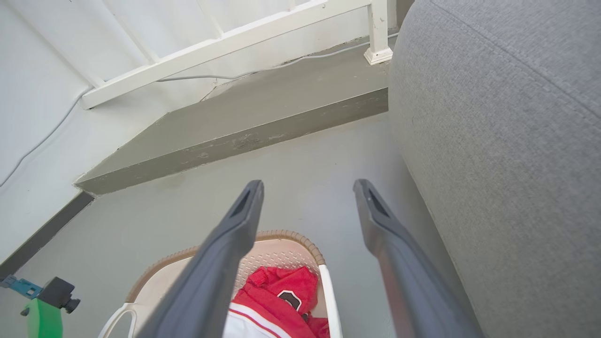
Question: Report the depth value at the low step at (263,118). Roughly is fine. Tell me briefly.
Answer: Maybe 62 centimeters.

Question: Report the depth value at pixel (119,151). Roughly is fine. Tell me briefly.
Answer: Maybe 74 centimeters.

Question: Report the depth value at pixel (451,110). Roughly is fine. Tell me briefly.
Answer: Maybe 20 centimeters.

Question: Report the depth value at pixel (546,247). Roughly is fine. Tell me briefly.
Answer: Maybe 13 centimeters.

